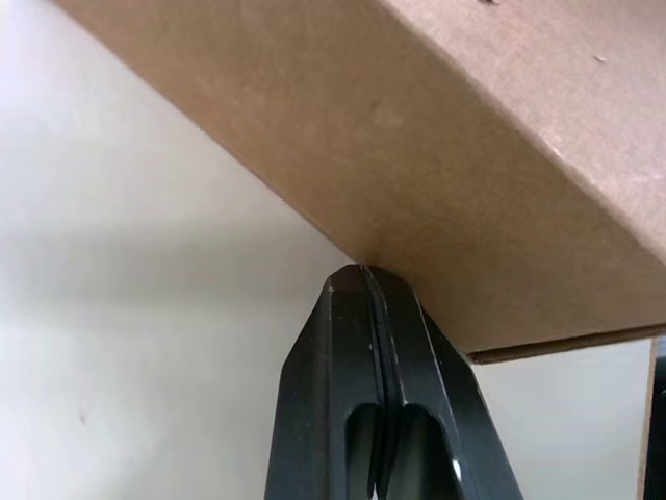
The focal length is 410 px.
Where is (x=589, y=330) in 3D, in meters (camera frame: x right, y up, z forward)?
(0.041, -0.013, 0.066)

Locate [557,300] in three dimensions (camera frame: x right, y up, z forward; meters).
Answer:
(0.036, -0.008, 0.065)

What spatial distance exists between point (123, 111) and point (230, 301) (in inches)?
2.08

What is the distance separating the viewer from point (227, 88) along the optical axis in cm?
7.6

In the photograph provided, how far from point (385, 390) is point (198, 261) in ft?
0.17

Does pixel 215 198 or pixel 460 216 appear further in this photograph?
pixel 215 198

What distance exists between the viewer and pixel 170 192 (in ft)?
0.31

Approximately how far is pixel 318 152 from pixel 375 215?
0.60 inches

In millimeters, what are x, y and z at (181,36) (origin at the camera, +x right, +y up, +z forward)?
(-26, 38, 72)

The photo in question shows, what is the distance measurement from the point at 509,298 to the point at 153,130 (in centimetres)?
8.6

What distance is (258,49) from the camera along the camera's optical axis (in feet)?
0.20

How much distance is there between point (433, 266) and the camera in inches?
3.03

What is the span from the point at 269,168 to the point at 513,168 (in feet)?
0.17

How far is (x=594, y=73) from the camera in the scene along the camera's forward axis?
0.06 metres

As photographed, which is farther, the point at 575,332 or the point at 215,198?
the point at 215,198

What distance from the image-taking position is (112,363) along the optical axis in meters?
0.08

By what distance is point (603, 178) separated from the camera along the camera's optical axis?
0.170ft

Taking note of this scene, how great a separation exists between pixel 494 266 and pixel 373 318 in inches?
0.85

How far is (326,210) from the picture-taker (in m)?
0.09

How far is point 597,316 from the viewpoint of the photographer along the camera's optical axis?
0.205 ft

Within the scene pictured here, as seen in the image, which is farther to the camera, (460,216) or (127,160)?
(127,160)
